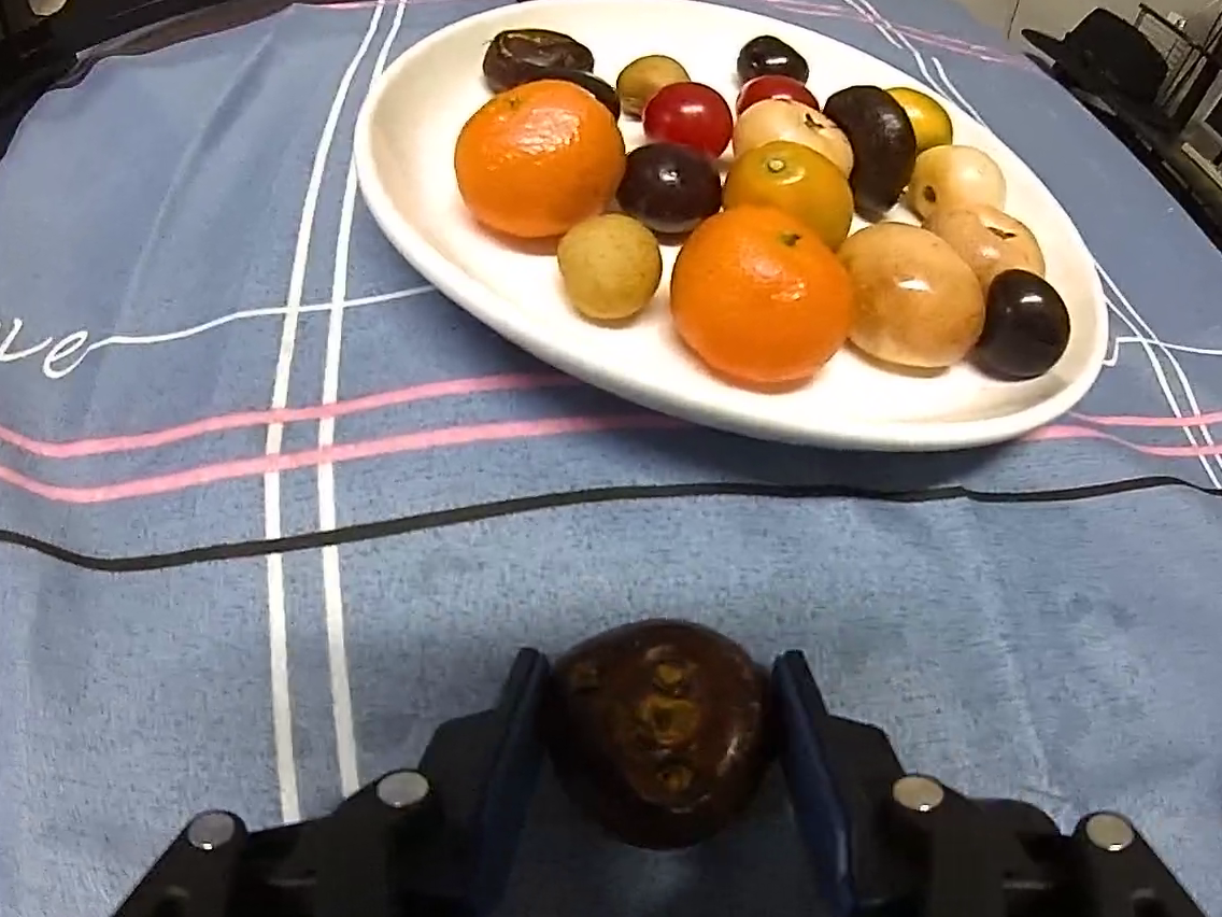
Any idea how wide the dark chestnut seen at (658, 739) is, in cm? I'd say 3.7 centimetres.
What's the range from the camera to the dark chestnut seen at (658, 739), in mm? The camera is 103 millimetres from the dark chestnut seen at (658, 739).
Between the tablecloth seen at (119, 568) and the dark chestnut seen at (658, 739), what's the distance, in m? 0.126 metres or so.
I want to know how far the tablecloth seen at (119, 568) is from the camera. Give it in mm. I'd estimate 114 millimetres.
